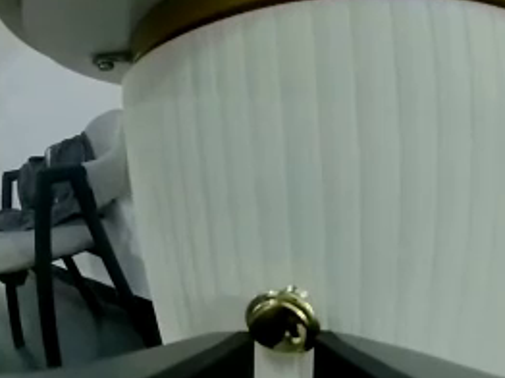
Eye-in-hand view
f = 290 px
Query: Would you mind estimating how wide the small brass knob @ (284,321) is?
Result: Approx. 1.1 in
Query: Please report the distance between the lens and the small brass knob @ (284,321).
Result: Approx. 4.2 in
